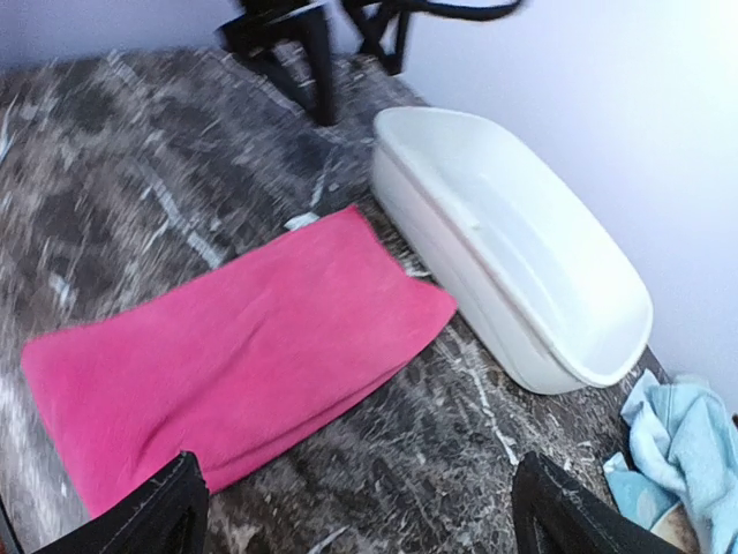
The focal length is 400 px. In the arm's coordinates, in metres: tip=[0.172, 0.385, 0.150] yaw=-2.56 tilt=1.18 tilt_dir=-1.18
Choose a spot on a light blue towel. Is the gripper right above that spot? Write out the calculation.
Light blue towel: pixel (683, 429)
Where the gripper would land: (255, 514)
Error right in the picture: about 0.420 m
Error up in the picture: about 0.051 m
Picture right, in the arm's axes = (cos(yaw), sin(yaw)) = (cos(-2.56), sin(-2.56)) = (-0.836, -0.549)
Picture up, in the arm's axes = (-sin(yaw), cos(yaw)) = (0.549, -0.836)
Move = error right * picture right + error up * picture up = 0.420 * (-0.836, -0.549) + 0.051 * (0.549, -0.836) = (-0.323, -0.273) m
New position = tip + move = (0.172, 0.385) + (-0.323, -0.273) = (-0.151, 0.112) m
Distance to move = sqrt((-0.323)^2 + (-0.273)^2) = 0.423 m
Lined up (within 0.02 m)? 0.423 >= 0.02, so no
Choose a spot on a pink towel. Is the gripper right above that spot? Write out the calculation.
Pink towel: pixel (228, 368)
Where the gripper would land: (255, 514)
Error right in the picture: about -0.029 m
Error up in the picture: about 0.087 m
Picture right, in the arm's axes = (cos(yaw), sin(yaw)) = (cos(-2.56), sin(-2.56)) = (-0.836, -0.549)
Picture up, in the arm's axes = (-sin(yaw), cos(yaw)) = (0.549, -0.836)
Move = error right * picture right + error up * picture up = -0.029 * (-0.836, -0.549) + 0.087 * (0.549, -0.836) = (0.072, -0.057) m
New position = tip + move = (0.172, 0.385) + (0.072, -0.057) = (0.244, 0.328) m
Distance to move = sqrt(0.072^2 + (-0.057)^2) = 0.092 m
Lined up (within 0.02 m)? 0.092 >= 0.02, so no
